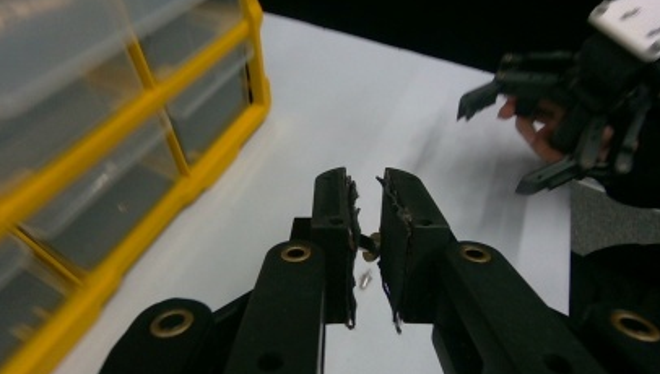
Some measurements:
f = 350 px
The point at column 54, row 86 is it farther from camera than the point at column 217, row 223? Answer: no
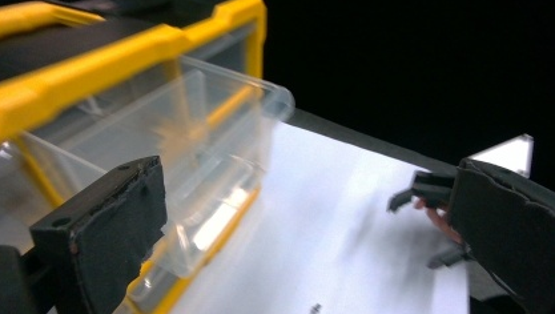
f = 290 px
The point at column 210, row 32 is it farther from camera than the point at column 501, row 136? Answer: no
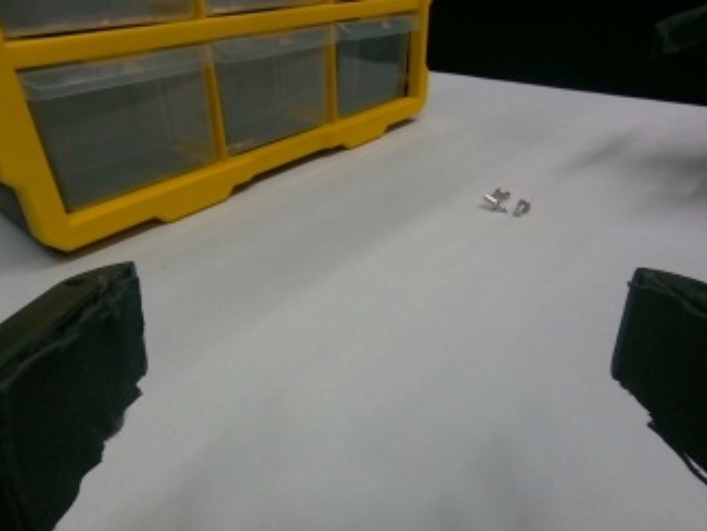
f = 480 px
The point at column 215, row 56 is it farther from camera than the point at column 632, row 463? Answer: yes
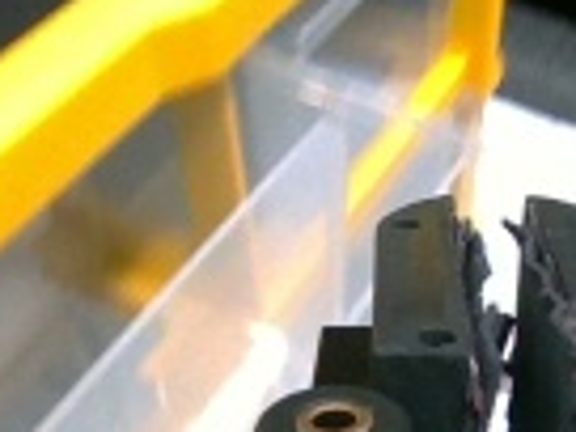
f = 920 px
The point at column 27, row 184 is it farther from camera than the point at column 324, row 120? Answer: no
